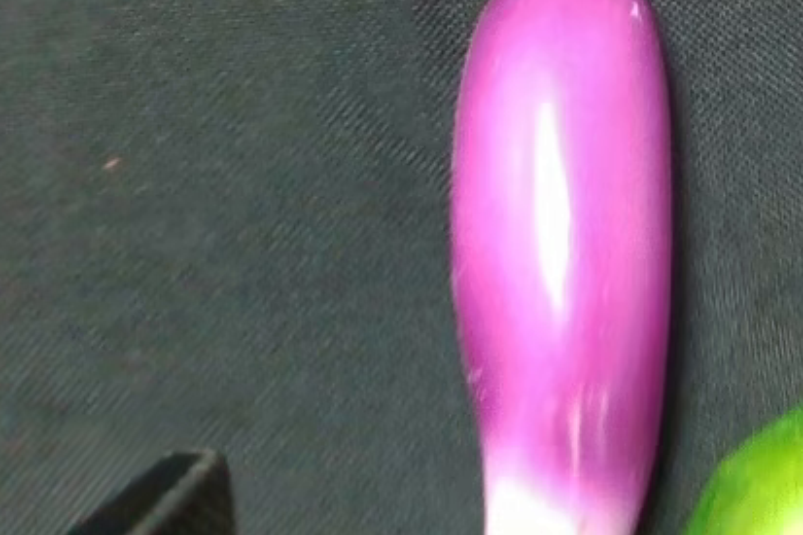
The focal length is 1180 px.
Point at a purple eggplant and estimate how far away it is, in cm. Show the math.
Pixel: (562, 236)
Opposite edges: (457, 312), (667, 312)
Span in pixels = 667 - 457 = 210 px
Physical span: about 4.8 cm
Depth = focal length * physical span / span in pixels = 1180 * 4.8 / 210 = 27.0 cm
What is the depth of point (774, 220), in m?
0.299
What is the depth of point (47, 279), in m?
0.280
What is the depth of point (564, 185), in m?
0.253
